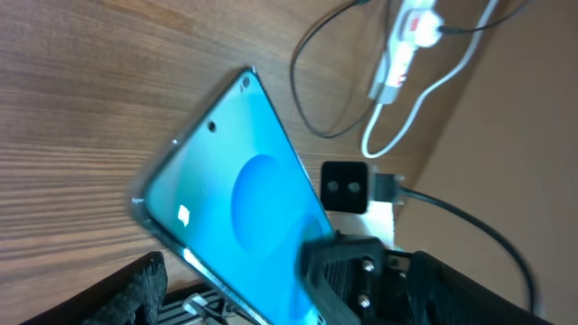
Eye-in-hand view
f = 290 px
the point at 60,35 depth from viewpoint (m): 0.218
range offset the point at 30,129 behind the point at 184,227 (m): 0.147
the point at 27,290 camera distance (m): 0.288
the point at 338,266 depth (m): 0.164
